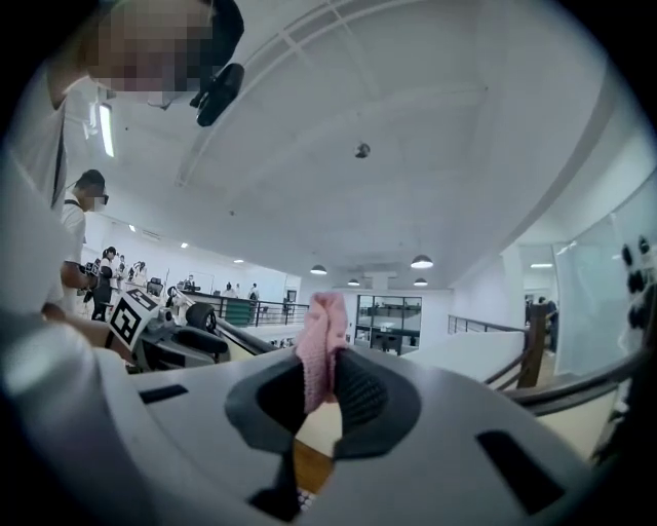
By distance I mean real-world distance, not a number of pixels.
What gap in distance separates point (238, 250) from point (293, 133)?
130.53 inches

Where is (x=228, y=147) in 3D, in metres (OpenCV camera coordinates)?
(-1.779, -2.030, 1.993)

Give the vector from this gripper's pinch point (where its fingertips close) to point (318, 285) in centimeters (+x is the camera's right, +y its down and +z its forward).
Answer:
(-55.2, 82.6, 657.9)

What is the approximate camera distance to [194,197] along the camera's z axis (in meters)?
2.798

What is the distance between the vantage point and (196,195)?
280.9 centimetres

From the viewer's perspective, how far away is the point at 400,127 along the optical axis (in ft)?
5.343

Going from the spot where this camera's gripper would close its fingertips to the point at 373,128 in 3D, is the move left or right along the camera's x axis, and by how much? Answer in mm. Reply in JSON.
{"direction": "right", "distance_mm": 592}

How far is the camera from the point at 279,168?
2.518 meters

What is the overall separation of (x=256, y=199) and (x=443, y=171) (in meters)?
3.913

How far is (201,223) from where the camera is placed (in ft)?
10.253

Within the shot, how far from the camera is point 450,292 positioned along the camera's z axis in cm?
503.2

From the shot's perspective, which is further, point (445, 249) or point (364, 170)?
point (445, 249)

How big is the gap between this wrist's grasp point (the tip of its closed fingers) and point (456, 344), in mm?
1909

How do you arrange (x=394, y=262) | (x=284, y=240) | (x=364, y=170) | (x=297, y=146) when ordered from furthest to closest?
(x=394, y=262) → (x=284, y=240) → (x=364, y=170) → (x=297, y=146)

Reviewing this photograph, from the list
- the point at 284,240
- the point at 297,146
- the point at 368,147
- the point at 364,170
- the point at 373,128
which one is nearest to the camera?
the point at 368,147

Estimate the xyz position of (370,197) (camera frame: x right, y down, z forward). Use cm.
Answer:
(79.9, -139.7, 301.5)

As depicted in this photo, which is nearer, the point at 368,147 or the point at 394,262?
the point at 368,147

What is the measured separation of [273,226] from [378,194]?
2.953m

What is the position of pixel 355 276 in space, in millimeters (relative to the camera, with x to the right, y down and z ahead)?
(1057, 522, 6702)

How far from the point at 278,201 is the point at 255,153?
124.8 centimetres

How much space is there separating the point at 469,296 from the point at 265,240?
5.916m

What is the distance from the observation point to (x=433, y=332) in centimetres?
495.7

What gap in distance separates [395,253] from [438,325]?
128.86 inches

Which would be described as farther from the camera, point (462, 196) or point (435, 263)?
point (435, 263)

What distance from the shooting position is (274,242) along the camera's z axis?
448.5 centimetres

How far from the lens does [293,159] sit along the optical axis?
7.624 feet

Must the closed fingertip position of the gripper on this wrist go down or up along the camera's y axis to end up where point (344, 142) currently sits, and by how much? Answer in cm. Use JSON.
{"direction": "up", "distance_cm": 191.0}
